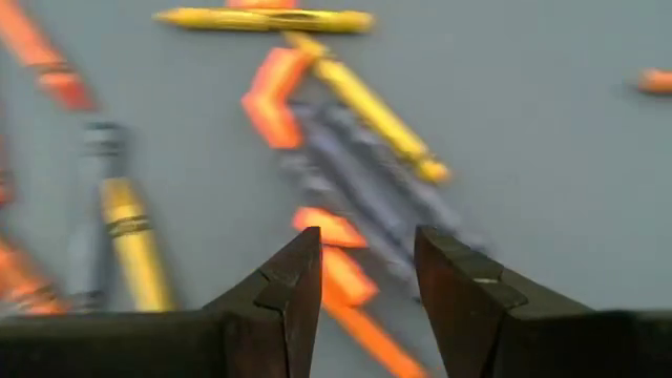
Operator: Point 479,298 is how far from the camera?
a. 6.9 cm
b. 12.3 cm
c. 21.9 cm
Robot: a
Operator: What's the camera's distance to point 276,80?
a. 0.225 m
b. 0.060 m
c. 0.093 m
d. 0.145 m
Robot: d
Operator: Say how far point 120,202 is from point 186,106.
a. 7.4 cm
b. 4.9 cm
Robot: b
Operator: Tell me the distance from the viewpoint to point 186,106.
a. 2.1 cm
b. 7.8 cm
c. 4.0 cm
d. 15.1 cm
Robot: d
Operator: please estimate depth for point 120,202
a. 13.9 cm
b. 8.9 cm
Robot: a
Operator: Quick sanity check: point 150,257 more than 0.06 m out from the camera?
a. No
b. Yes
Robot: b
